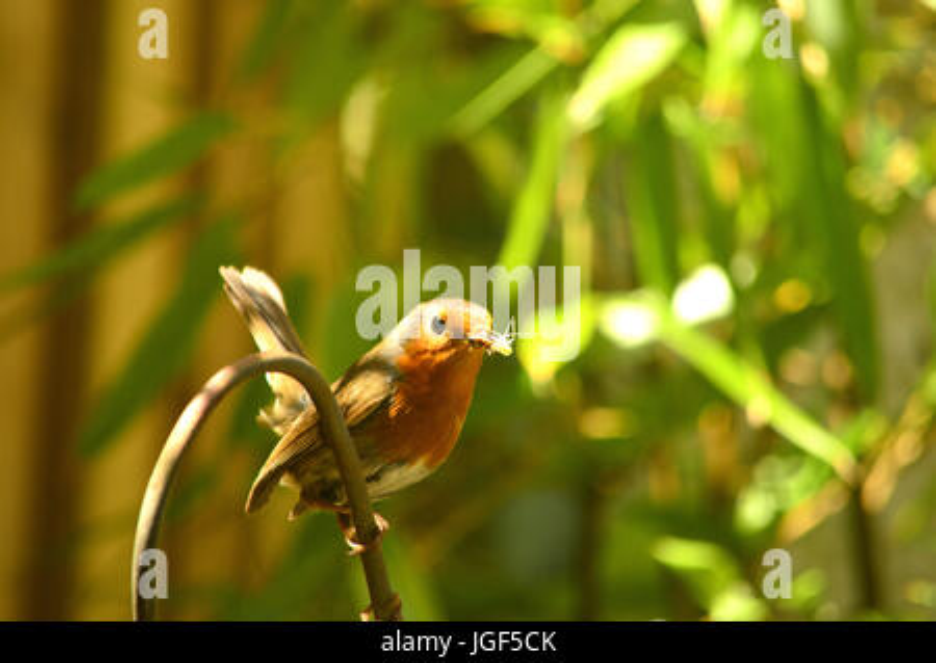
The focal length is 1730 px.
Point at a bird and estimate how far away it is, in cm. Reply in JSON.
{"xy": [369, 398], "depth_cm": 70.6}
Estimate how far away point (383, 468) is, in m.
0.716
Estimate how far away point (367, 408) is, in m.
0.709
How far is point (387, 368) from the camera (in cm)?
69.9
